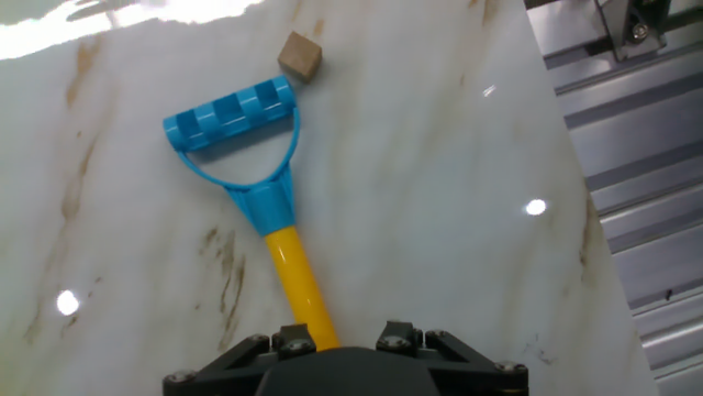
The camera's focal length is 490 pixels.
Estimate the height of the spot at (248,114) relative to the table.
1.9 centimetres.
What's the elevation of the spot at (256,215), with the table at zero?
1.9 centimetres.
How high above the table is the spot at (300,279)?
2.0 centimetres.
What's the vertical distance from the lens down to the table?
30.2 centimetres.
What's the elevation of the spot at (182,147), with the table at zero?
1.9 centimetres.
